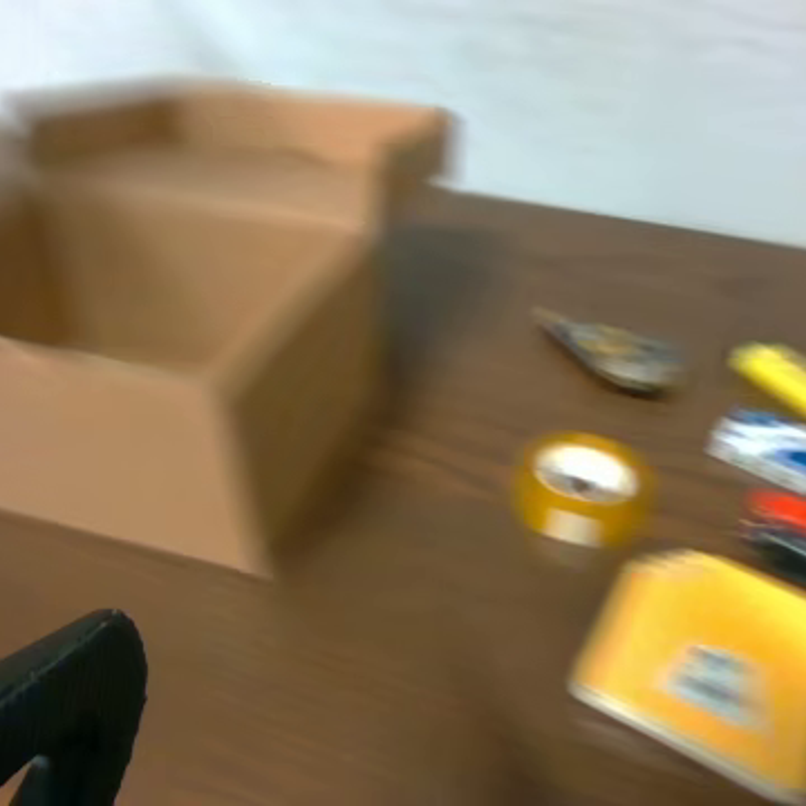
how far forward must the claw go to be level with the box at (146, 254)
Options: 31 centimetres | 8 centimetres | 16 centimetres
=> 31 centimetres
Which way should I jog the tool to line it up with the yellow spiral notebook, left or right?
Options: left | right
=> right
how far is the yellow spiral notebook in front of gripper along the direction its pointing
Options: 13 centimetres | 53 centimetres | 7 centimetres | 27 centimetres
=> 13 centimetres
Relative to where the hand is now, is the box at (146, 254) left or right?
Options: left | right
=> left
